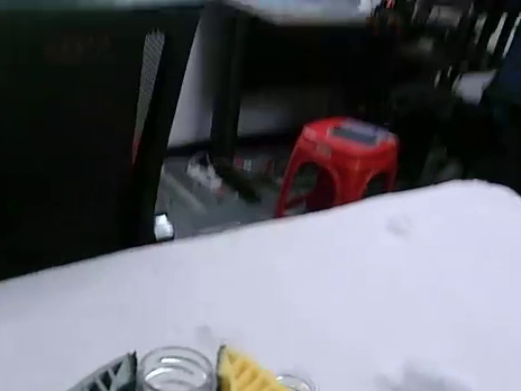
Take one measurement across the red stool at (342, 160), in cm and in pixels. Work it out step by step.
True size: about 32.6 cm
Edge pixels: (286, 171), (396, 150)
Apparent size = sqrt((396 - 286)^2 + (171 - 150)^2) = 112 px
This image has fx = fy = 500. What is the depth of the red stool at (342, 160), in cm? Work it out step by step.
Distance = focal length * true size / apparent size = 500 * 32.6 / 112 = 145.5 cm
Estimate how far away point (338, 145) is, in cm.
146.7
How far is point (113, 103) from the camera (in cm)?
49.8
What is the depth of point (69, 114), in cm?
47.9
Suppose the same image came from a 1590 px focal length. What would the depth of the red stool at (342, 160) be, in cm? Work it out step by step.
Distance = focal length * true size / apparent size = 1590 * 32.6 / 112 = 462.8 cm
